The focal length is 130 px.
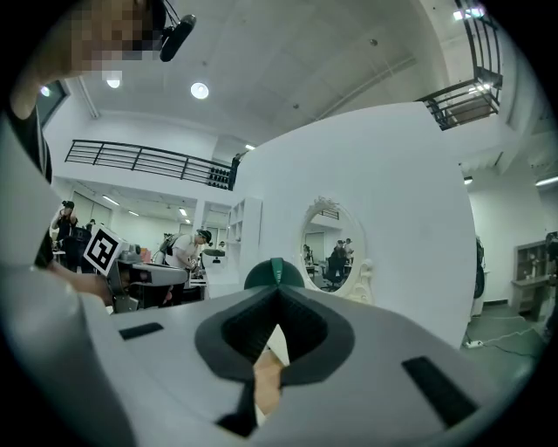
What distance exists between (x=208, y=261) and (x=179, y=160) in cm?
303.2

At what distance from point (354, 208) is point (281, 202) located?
0.837m

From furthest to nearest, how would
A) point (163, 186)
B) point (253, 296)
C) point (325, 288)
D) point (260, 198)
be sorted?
1. point (163, 186)
2. point (260, 198)
3. point (325, 288)
4. point (253, 296)

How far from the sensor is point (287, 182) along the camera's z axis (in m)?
1.408

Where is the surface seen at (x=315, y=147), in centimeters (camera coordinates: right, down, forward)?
(34.8, -68.0, 111.0)

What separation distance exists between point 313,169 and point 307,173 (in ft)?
0.246

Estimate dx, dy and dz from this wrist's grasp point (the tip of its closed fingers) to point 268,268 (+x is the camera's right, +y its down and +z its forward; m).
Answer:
(-0.001, -0.008, 0.015)

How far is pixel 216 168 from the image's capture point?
3.870m

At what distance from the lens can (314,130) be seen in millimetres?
1153

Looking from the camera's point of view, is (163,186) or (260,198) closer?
(260,198)

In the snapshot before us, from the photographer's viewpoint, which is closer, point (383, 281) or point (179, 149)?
point (383, 281)

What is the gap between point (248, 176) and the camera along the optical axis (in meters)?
2.756

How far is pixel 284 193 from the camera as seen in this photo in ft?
4.647

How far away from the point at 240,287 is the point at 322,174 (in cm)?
156.7

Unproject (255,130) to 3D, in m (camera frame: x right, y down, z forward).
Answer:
(-0.851, -3.517, 4.498)

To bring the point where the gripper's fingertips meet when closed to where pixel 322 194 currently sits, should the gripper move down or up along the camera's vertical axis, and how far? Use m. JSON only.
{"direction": "up", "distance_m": 0.258}

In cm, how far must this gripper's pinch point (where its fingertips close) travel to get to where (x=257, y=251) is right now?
168.4

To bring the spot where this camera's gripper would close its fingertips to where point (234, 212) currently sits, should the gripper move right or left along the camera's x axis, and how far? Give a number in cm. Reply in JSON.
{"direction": "left", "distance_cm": 74.0}

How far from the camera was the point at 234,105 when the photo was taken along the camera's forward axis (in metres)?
3.694

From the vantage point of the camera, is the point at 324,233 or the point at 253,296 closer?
the point at 253,296

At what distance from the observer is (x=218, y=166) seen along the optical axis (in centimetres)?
388.3

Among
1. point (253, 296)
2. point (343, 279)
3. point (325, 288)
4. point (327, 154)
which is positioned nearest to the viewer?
point (253, 296)

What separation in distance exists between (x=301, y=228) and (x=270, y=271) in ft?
3.167

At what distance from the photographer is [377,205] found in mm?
616

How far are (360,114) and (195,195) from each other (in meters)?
3.717

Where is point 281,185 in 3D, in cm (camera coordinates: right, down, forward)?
(3.9, -41.4, 150.3)

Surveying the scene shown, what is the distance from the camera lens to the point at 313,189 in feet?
3.478
